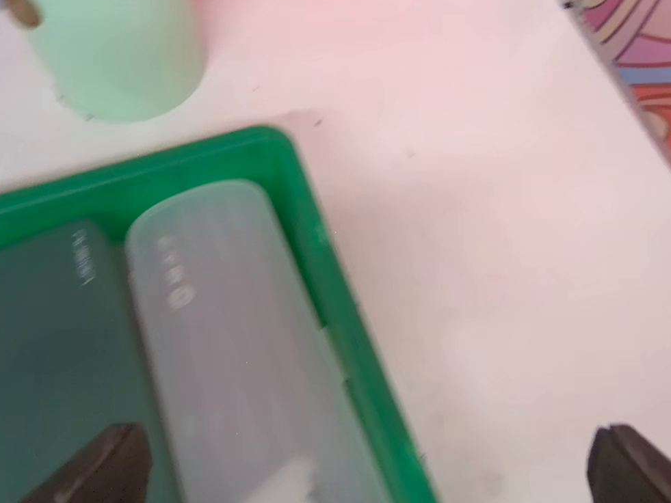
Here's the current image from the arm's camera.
Does the spot at (x=220, y=344) fall at a range of less than 0.1 m from the camera? True or false? -> false
What's the range from the camera to the spot at (x=570, y=461), in m? Leave out the unit. -> 0.26
How far is the spot at (x=290, y=390) from where the picture was taken, in m? Leave out the unit. -> 0.23
